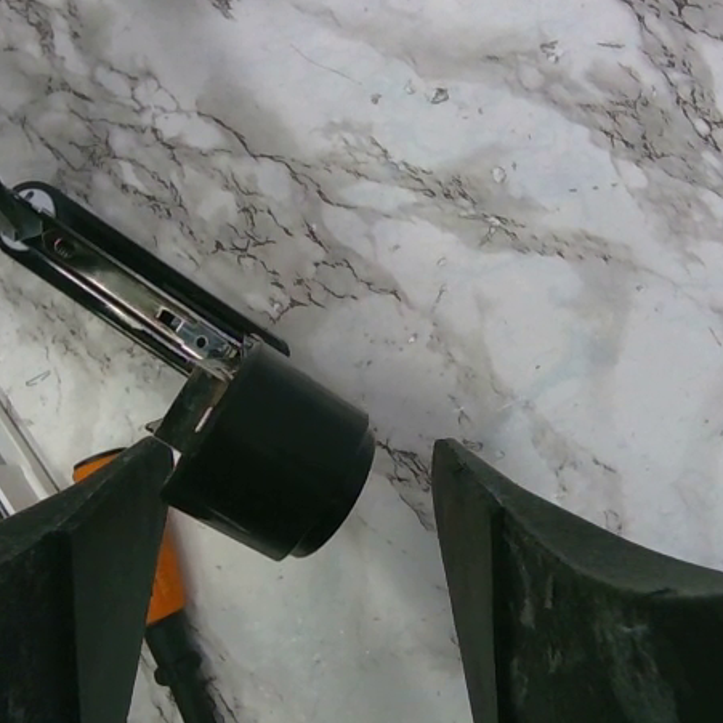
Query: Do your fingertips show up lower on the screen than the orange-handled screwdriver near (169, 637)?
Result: No.
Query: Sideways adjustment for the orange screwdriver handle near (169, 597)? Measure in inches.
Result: It comes to 1.9 in to the left.
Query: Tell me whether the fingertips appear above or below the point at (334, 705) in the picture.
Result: The fingertips appear above the point at (334, 705) in the picture.
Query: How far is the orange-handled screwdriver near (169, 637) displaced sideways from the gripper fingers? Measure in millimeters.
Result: It comes to 49 mm to the left.
